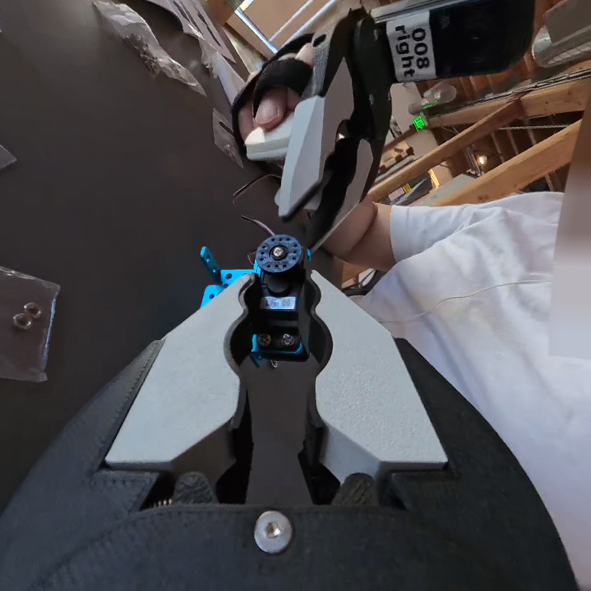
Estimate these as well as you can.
distance camera point (431, 225)
(in metres) A rough figure will do.
roughly 0.43 m
For this image, determine the depth of point (161, 458). (in metres) A rough figure will do.
roughly 0.06 m
How far are point (161, 458) and point (266, 232) from each other? (in metres) A rough figure will do.
roughly 0.29 m
